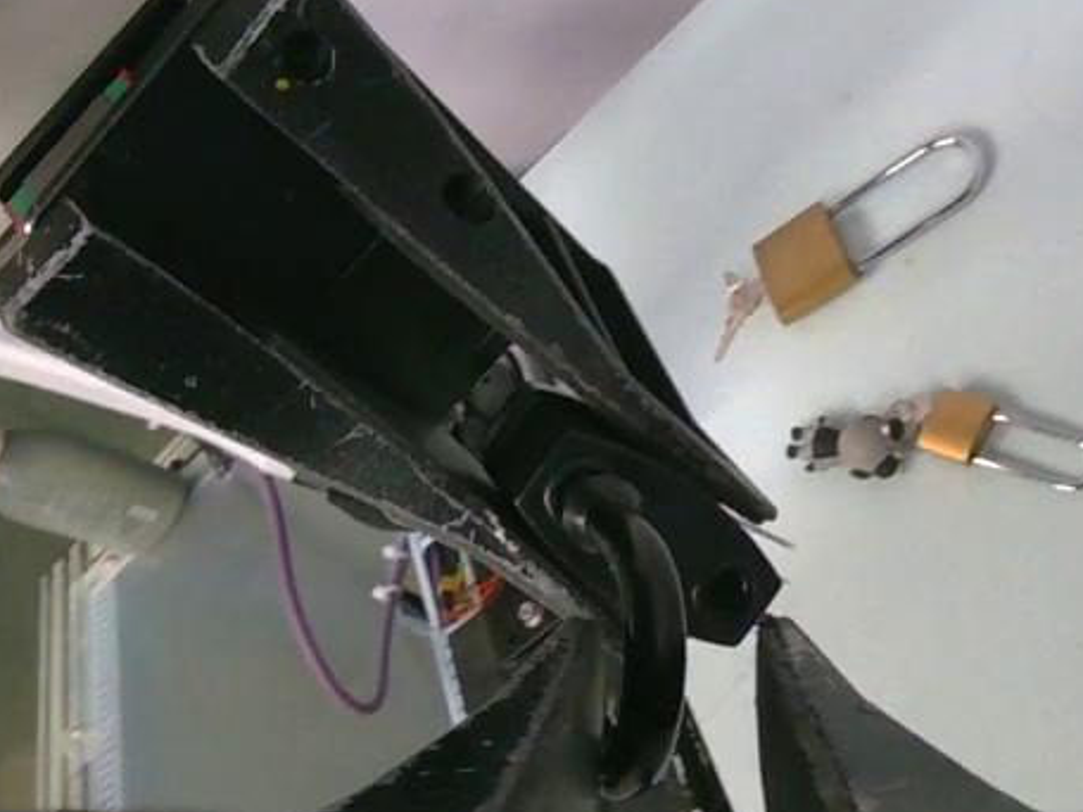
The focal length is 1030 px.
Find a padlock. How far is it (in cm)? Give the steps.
Pixel: (806, 267)
Opposite edges: (766, 289), (977, 148)
Size in the image = √((977 - 766)² + (289 - 148)²) = 254 px
Real size ≈ 12.7 cm
Distance from the camera = focal length × real size / size in the image = 1030 × 12.7 / 254 = 51.5 cm
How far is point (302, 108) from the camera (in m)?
0.155
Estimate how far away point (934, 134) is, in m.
0.531
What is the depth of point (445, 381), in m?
0.185
